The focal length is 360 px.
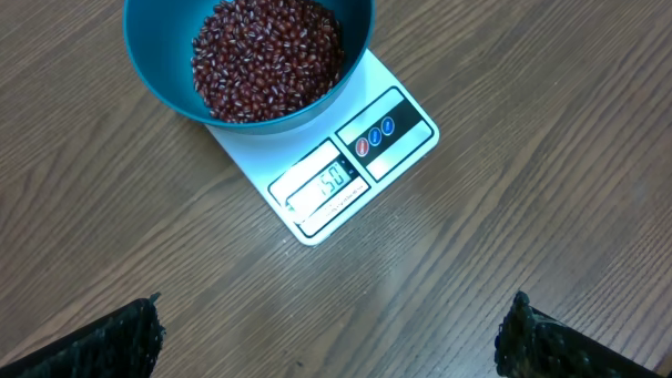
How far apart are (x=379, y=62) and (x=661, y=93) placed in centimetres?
26.3

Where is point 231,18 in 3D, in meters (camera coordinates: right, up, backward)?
(-0.085, 0.138, -0.292)

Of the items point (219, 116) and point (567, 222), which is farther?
point (567, 222)

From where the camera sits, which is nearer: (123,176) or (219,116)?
(219,116)

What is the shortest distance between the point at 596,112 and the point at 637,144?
45 millimetres

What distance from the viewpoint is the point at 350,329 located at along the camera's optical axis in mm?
291

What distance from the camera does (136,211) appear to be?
0.312 metres

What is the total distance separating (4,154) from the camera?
0.325 m

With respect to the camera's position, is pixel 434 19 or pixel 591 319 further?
pixel 434 19

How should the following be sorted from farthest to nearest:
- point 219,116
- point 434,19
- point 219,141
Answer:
1. point 434,19
2. point 219,141
3. point 219,116

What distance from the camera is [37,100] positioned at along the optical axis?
336 mm

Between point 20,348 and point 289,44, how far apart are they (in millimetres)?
328

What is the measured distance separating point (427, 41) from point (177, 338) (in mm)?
344

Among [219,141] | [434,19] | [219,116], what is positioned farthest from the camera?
[434,19]

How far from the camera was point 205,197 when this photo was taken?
31.4 centimetres

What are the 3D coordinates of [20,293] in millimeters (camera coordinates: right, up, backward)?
(-266, -88, -299)

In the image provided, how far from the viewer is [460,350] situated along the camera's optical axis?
28.6 cm

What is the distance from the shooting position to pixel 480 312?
0.292 m

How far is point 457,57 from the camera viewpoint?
0.339 m

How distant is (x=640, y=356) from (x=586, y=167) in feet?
0.518

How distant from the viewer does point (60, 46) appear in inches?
13.68

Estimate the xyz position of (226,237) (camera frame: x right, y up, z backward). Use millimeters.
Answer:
(-93, -42, -307)

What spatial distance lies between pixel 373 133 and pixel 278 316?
0.171 metres
